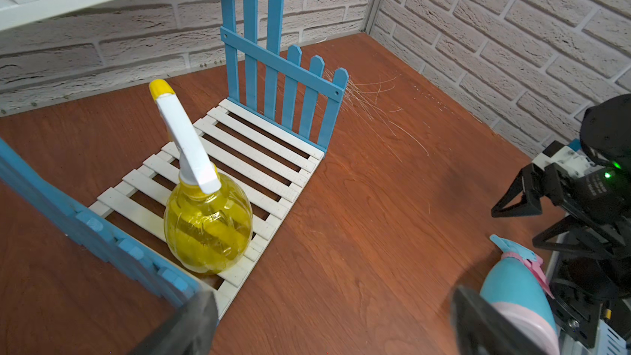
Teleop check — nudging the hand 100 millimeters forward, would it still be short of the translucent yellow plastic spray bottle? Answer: yes
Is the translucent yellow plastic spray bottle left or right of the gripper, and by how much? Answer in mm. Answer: left: 118
